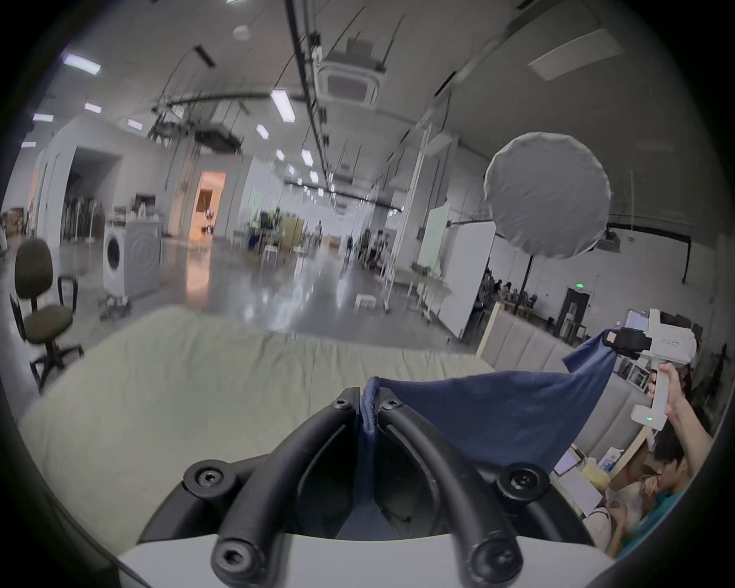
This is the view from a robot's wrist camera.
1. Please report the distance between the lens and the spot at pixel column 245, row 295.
2.84 m.
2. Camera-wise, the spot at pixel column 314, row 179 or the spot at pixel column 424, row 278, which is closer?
The spot at pixel column 424, row 278.
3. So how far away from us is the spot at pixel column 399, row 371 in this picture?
0.99 m.
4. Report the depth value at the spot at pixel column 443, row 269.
4.08 m.
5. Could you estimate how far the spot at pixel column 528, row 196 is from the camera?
0.97 m.
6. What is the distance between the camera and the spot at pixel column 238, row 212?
5.46 m.
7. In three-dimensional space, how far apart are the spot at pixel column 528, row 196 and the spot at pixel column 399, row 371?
1.23 m.
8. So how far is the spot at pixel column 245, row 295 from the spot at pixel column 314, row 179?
5.23 m.
